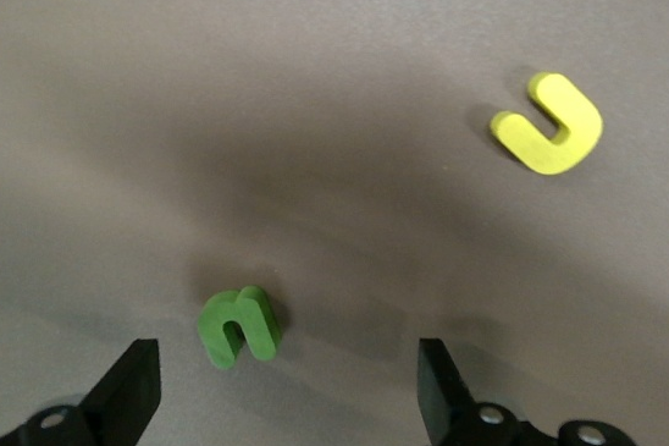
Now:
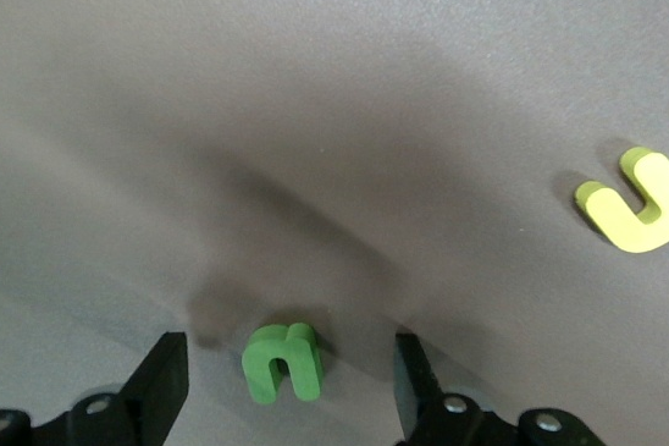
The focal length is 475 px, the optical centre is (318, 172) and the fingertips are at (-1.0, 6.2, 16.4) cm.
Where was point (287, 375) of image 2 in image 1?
[243, 339]
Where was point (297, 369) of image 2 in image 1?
[250, 331]
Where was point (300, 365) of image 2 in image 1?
[253, 327]
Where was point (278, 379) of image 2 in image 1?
[238, 344]
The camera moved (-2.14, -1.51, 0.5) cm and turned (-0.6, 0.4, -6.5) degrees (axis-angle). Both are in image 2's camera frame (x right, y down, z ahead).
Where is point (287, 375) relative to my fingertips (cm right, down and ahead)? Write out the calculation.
Match in image 1: (243, 339)
Lens distortion: small
Without the rotation = (243, 339) rotated by (0.6, -0.4, 6.5) degrees = (222, 324)
Shift in x = 222 - 287 = -65 px
Pixels from centre = 222 - 318 = -96 px
Depth = (focal length × move right - pixels from centre × move ahead) / shift = (475 × (-2.14) - (-96) × 0.5) / (-65) = (-1016.5 - (-48)) / (-65) = -968.5 / (-65) = 14.9 cm
Right of the camera = (x - centre x) × depth / focal length = (287 - 318) × 14.9 / 475 = -1.0 cm
Down from the camera = (y - centre y) × depth / focal length = (375 - 172) × 14.9 / 475 = 6.4 cm
Offset = (right, down, depth) - fingertips = (-1.0, 6.4, 14.9) - (-1.0, 6.2, 16.4) = (0.0, 0.2, -1.5) cm
Between the fingers? yes
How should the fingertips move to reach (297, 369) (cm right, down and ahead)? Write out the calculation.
Match in image 1: (250, 331)
Lens distortion: small
Without the rotation = (250, 331) rotated by (0.6, -0.4, 6.5) degrees = (230, 317)
Shift in x = 230 - 297 = -67 px
Pixels from centre = 230 - 318 = -88 px
Depth = (focal length × move right - pixels from centre × move ahead) / shift = (475 × (-2.14) - (-88) × 0.5) / (-67) = (-1016.5 - (-44)) / (-67) = -972.5 / (-67) = 14.5 cm
Right of the camera = (x - centre x) × depth / focal length = (297 - 318) × 14.5 / 475 = -0.6 cm
Down from the camera = (y - centre y) × depth / focal length = (369 - 172) × 14.5 / 475 = 6.0 cm
Offset = (right, down, depth) - fingertips = (-0.6, 6.0, 14.5) - (-1.0, 6.2, 16.4) = (0.4, -0.2, -1.9) cm
Between the fingers? yes
